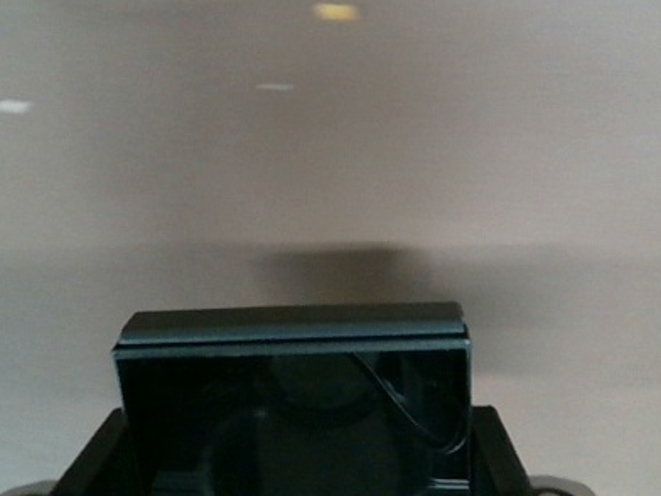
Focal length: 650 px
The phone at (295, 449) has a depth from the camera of 14 cm.
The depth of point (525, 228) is 17 cm.
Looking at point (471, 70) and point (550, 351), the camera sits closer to point (471, 70).
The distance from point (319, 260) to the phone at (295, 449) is 5 cm.
